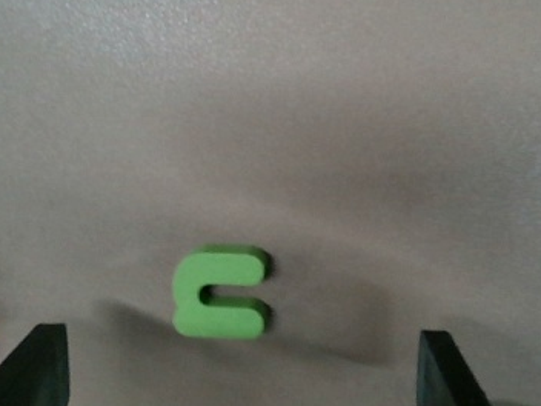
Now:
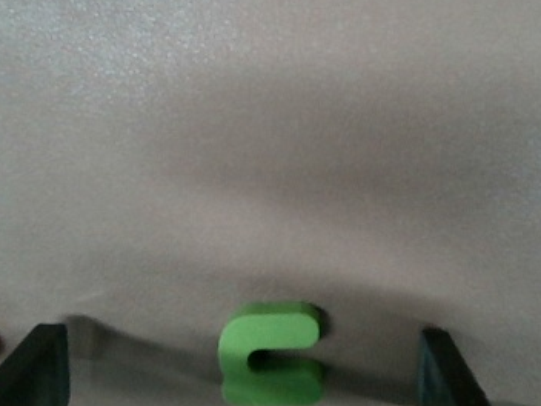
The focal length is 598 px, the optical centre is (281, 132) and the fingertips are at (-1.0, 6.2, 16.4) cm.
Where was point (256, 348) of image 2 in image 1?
[207, 283]
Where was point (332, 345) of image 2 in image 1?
[277, 287]
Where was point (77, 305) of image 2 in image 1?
[50, 235]
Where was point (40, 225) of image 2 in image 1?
[22, 163]
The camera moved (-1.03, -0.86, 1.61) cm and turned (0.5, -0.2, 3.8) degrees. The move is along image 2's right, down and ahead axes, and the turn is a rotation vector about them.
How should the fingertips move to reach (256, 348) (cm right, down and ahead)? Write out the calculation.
Match in image 1: (207, 283)
Lens distortion: small
Without the rotation = (207, 283) rotated by (-0.5, 0.2, -3.8) degrees = (219, 293)
Disparity in y = 293 - 348 = -55 px
Pixels from centre = 293 - 132 = 161 px
Depth = (focal length * move down - pixels from centre * move ahead) / disparity = (598 * (-0.86) - 161 * 1.61) / (-55) = (-514.28 - 259.21) / (-55) = -773.49 / (-55) = 14.1 cm
Right of the camera = (x - centre x) * depth / focal length = (256 - 281) * 14.1 / 598 = -0.6 cm
Down from the camera = (y - centre y) * depth / focal length = (348 - 132) * 14.1 / 598 = 5.1 cm
Offset = (right, down, depth) - fingertips = (-0.6, 5.1, 14.1) - (-1.0, 6.2, 16.4) = (0.4, -1.1, -2.3) cm
Between the fingers? maybe
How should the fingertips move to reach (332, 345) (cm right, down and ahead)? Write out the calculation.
Match in image 1: (277, 287)
Lens distortion: small
Without the rotation = (277, 287) rotated by (-0.5, 0.2, -3.8) degrees = (290, 292)
Disparity in y = 292 - 345 = -53 px
Pixels from centre = 292 - 132 = 160 px
Depth = (focal length * move down - pixels from centre * move ahead) / disparity = (598 * (-0.86) - 160 * 1.61) / (-53) = (-514.28 - 257.6) / (-53) = -771.88 / (-53) = 14.6 cm
Right of the camera = (x - centre x) * depth / focal length = (332 - 281) * 14.6 / 598 = 1.2 cm
Down from the camera = (y - centre y) * depth / focal length = (345 - 132) * 14.6 / 598 = 5.2 cm
Offset = (right, down, depth) - fingertips = (1.2, 5.2, 14.6) - (-1.0, 6.2, 16.4) = (2.2, -1.0, -1.8) cm
Between the fingers? maybe
